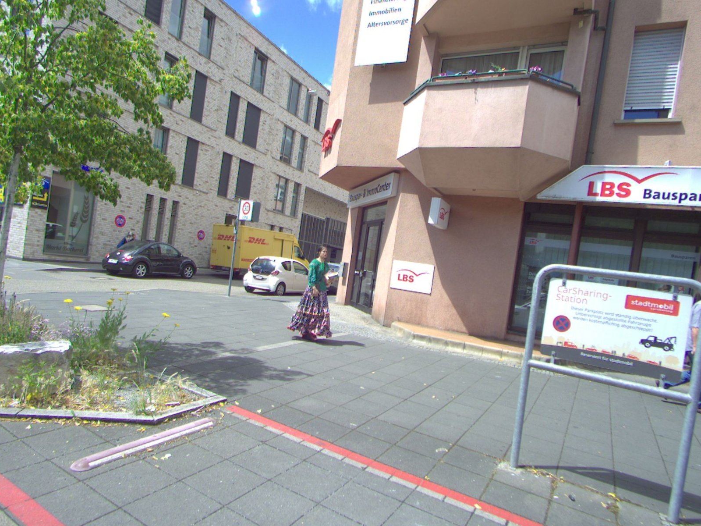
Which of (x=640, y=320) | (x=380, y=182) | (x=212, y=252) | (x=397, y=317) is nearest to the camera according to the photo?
(x=640, y=320)

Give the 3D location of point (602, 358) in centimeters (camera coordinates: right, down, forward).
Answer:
(189, 69, 328)

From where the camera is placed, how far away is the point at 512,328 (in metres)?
9.14

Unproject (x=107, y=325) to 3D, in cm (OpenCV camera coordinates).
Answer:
(-398, 99, 694)

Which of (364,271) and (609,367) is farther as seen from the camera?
(364,271)

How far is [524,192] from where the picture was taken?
829cm

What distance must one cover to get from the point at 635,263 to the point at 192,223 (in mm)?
20990

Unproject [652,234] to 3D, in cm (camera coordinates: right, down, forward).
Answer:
(555, -50, 814)

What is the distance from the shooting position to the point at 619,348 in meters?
3.25

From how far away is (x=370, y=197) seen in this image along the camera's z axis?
11614 millimetres

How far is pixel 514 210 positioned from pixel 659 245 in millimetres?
2668

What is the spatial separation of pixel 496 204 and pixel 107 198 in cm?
720

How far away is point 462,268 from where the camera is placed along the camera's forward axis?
9.40 metres

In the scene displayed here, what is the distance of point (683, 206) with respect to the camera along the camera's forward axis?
725cm

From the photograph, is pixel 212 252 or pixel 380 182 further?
pixel 212 252

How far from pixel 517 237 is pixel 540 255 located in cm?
82

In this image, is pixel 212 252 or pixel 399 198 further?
pixel 212 252

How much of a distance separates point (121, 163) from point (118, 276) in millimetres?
13306

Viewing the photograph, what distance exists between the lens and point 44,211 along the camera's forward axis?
17.0m

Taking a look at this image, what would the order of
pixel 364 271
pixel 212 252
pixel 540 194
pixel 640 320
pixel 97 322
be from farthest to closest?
pixel 212 252 → pixel 364 271 → pixel 540 194 → pixel 97 322 → pixel 640 320

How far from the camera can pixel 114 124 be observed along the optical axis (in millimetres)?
4894

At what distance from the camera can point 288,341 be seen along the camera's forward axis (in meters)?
7.26

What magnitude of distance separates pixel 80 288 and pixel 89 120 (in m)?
9.28
